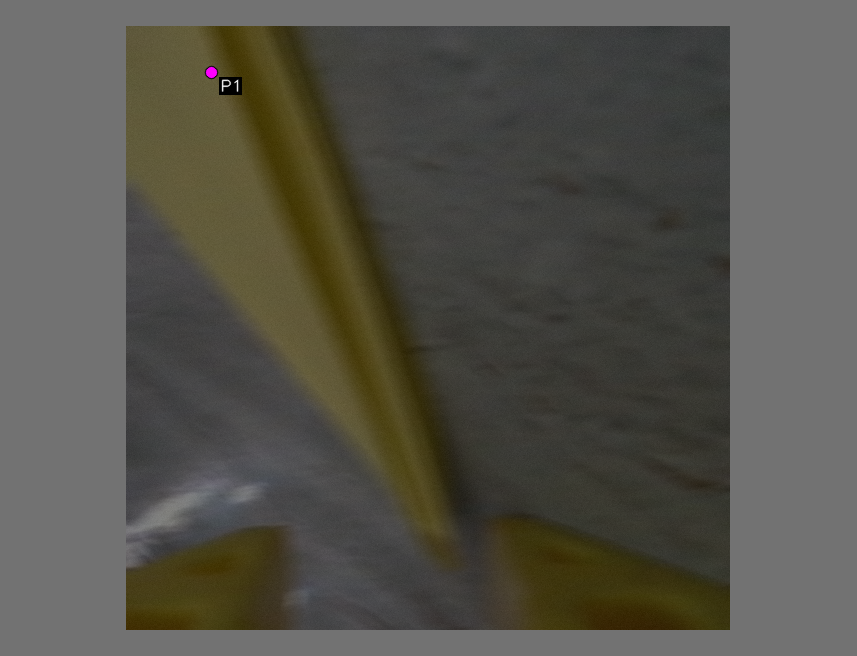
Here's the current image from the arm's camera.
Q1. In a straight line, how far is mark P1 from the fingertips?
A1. 6.5 cm

